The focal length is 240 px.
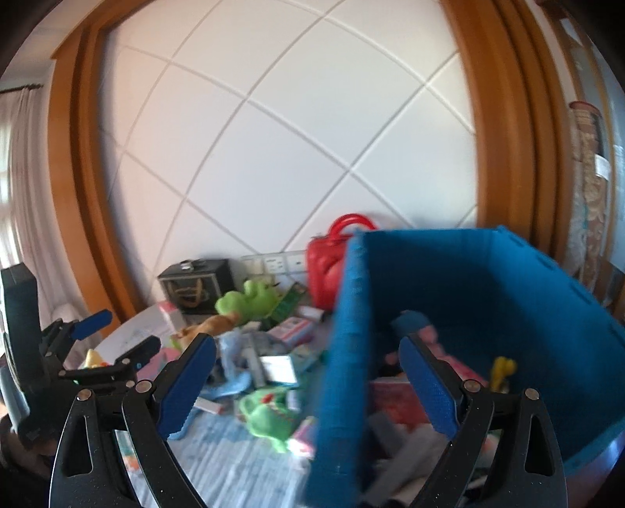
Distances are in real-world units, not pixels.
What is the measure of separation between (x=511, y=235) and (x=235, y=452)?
2.483 ft

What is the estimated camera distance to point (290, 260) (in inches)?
33.17

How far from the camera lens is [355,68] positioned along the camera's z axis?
559 mm

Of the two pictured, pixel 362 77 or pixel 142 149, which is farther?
pixel 142 149

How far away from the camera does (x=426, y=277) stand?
560 millimetres

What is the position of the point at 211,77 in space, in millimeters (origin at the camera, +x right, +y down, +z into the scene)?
(-334, -655, 597)

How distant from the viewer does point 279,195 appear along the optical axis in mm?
762

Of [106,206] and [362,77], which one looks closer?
[362,77]

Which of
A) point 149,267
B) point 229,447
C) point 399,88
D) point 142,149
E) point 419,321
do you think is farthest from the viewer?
point 149,267

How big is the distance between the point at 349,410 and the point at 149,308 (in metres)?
1.098

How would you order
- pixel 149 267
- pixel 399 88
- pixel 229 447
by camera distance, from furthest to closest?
pixel 149 267 > pixel 399 88 > pixel 229 447

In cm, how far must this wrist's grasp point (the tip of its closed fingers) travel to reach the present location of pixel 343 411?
7.0

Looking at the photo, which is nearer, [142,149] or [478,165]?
[478,165]

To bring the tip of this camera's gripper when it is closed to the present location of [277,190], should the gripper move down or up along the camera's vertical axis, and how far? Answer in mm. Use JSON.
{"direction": "up", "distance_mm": 285}

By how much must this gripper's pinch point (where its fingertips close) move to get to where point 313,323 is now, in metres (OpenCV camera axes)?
(0.015, 0.127, 0.550)

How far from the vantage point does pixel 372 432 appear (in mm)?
295

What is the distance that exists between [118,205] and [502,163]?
59.11 inches

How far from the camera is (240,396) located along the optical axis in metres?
0.464

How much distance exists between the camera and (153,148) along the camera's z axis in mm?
712

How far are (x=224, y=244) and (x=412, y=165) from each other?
0.713m

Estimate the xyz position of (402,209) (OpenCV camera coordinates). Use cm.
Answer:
(31.1, -18.6, 73.7)

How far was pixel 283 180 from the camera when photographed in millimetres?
741

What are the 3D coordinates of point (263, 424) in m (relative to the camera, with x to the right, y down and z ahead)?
(-0.083, 0.294, 0.373)

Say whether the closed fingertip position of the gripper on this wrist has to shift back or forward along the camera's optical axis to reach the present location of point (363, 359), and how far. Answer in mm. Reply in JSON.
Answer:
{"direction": "forward", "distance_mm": 73}

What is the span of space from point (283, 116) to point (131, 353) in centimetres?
74.5

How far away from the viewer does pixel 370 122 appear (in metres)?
0.634

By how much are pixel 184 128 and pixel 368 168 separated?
0.664 meters
